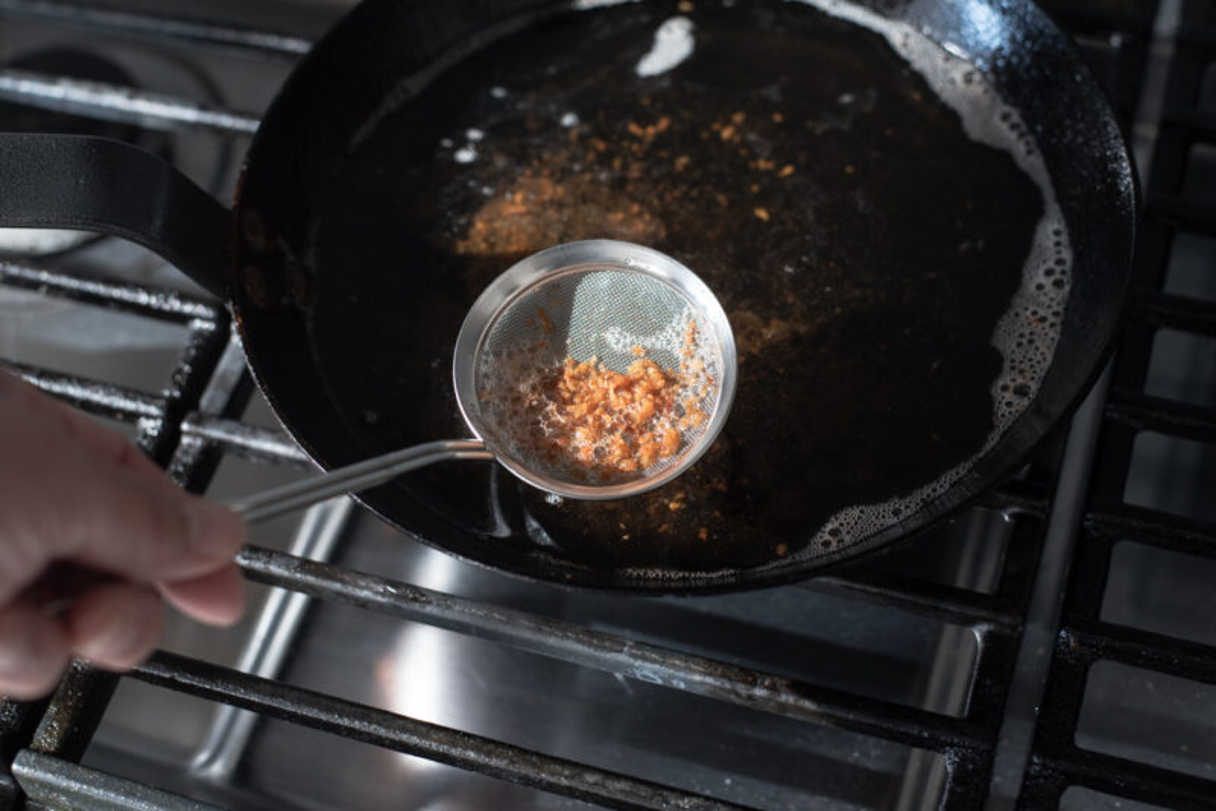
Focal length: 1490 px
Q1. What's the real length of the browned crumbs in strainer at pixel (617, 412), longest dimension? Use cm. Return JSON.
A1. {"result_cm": 5.0}

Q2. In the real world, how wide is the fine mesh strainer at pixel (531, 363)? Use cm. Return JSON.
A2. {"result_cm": 7.1}

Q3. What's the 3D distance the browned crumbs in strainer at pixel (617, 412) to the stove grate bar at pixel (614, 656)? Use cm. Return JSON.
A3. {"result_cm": 6.6}

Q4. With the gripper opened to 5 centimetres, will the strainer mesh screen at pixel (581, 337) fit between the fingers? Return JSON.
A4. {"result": false}

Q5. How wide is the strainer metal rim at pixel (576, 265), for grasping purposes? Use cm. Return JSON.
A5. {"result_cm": 7.7}

